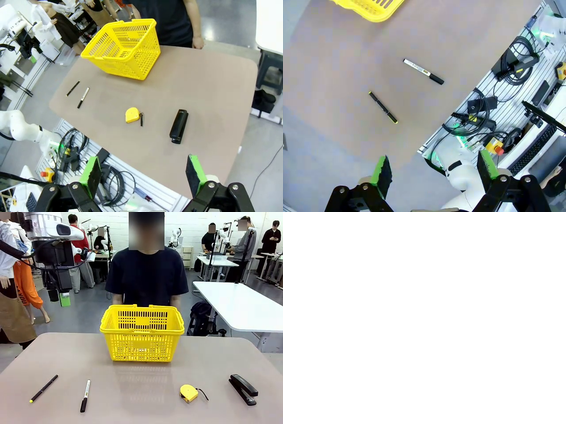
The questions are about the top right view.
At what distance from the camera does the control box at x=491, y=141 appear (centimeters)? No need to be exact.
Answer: Its depth is about 75 cm.
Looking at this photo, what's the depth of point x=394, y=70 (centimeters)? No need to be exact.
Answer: Looks like 45 cm.
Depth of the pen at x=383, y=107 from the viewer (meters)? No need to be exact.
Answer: About 0.49 m.
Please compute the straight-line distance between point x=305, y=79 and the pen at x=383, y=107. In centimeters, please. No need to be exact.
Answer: Estimated: 28 cm.
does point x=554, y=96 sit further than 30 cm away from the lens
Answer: Yes.
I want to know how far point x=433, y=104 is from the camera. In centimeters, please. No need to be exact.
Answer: Point x=433, y=104 sits about 51 cm away.
